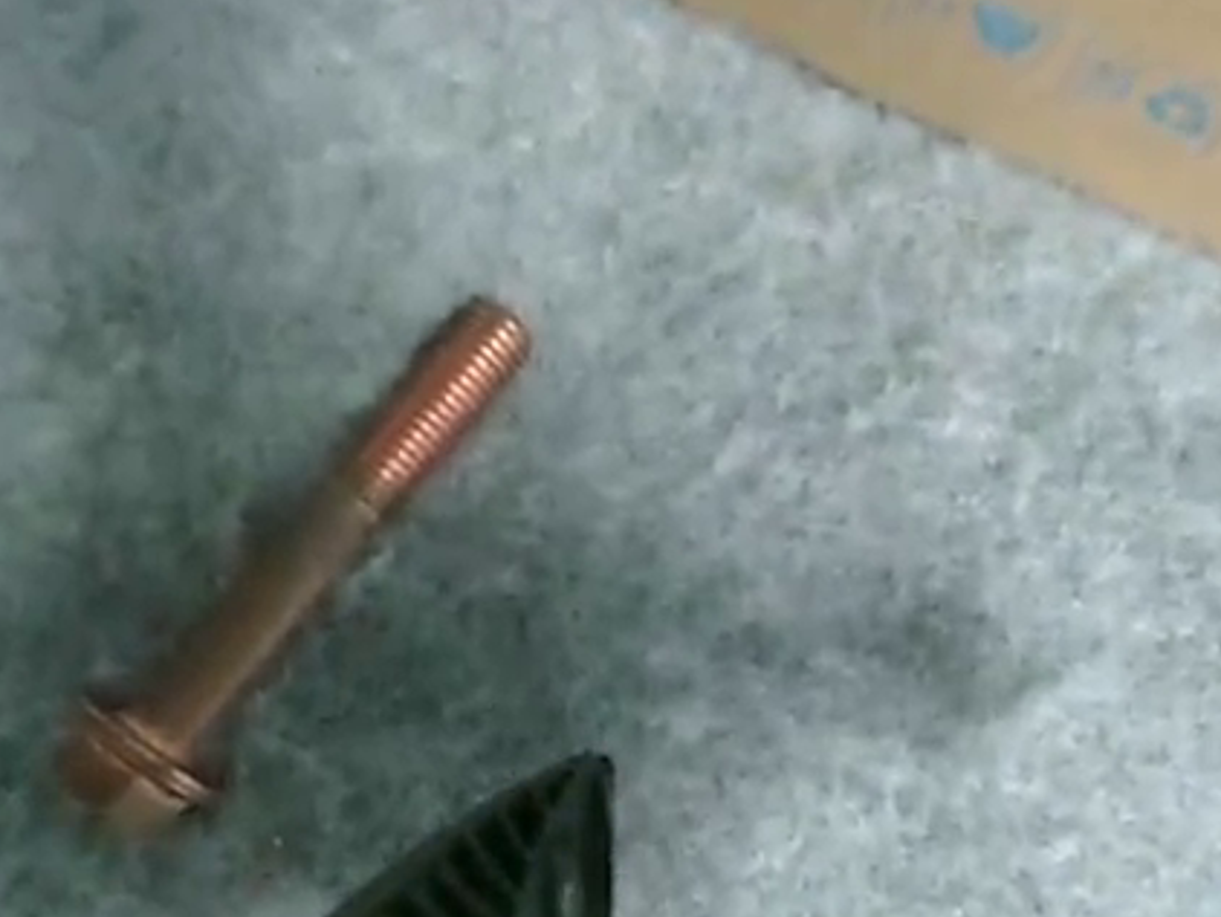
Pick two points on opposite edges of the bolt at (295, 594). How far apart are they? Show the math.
Actual size ≈ 7.3 cm
Endpoints: (90, 808), (529, 351)
Size in pixels = sqrt((529 - 90)^2 + (808 - 351)^2) = 634 px
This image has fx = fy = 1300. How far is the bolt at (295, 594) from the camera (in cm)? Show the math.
Distance from the camera = focal length * actual size / size in pixels = 1300 * 7.3 / 634 = 15.0 cm
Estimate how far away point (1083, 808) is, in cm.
15.9
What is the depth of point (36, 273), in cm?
16.2
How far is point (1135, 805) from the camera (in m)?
0.16
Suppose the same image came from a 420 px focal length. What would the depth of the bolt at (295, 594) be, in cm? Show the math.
Distance from the camera = focal length * actual size / size in pixels = 420 * 7.3 / 634 = 4.8 cm
